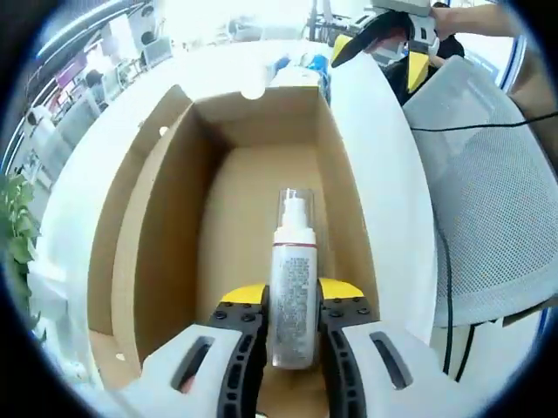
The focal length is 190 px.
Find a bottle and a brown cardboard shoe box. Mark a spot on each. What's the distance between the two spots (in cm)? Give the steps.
Bottle: at (293, 280), depth ≈ 9.7 cm
Brown cardboard shoe box: at (198, 225), depth ≈ 19.4 cm
Difference in the image plane ≈ 10.6 cm
Depth difference = 19.4 - 9.7 = 9.7 cm
Straight-line distance = √(difference in the image plane² + depth difference²) = √(10.6² + 9.7²) = 14.4 cm
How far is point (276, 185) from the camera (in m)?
0.219
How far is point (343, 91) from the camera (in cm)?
34.0
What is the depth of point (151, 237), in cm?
11.5
